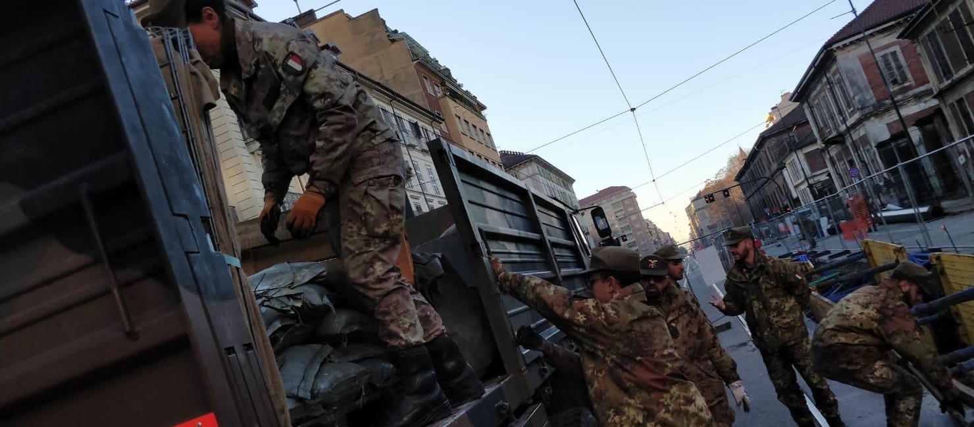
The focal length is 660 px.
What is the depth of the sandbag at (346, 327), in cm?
280.3
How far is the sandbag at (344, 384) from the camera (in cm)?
244.3
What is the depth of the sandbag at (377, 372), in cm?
262.3
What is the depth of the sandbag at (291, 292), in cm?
282.4
